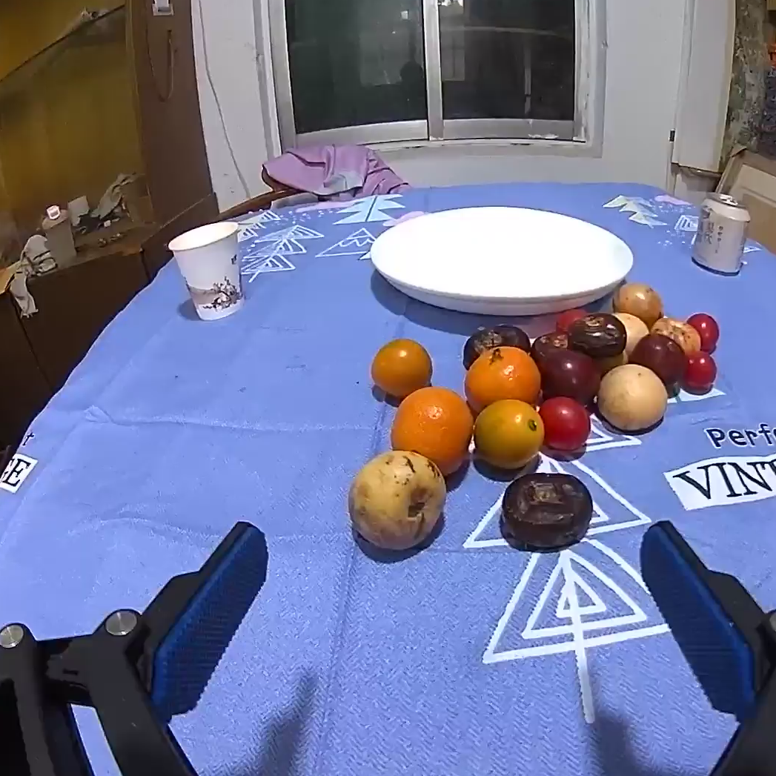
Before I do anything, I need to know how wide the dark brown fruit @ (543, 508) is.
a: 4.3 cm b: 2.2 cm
a
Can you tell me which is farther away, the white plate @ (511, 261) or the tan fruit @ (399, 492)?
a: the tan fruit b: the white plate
b
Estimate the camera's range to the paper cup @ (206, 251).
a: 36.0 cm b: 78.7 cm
a
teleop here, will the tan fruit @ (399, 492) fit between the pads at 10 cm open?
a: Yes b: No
a
